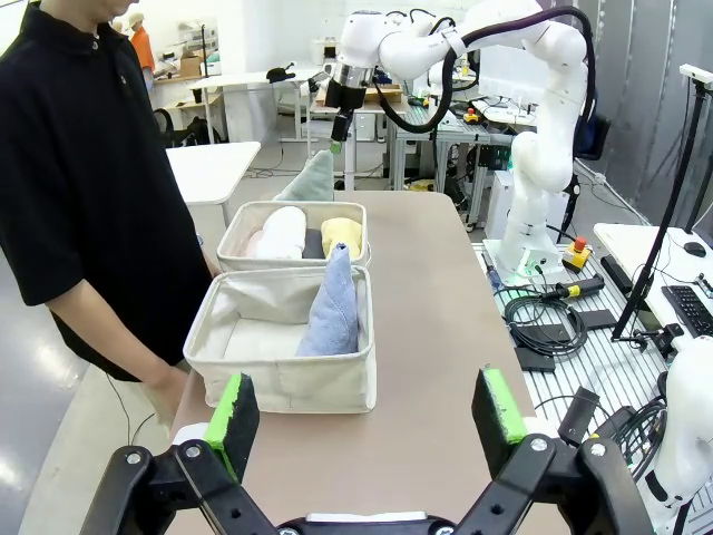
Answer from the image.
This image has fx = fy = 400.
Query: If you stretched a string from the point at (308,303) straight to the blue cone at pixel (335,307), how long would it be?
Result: 131 mm
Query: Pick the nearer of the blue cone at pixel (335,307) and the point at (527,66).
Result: the blue cone at pixel (335,307)
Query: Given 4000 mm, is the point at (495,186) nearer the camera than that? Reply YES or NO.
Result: YES
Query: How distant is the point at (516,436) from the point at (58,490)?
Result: 1839 mm
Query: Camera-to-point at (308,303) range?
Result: 736 mm
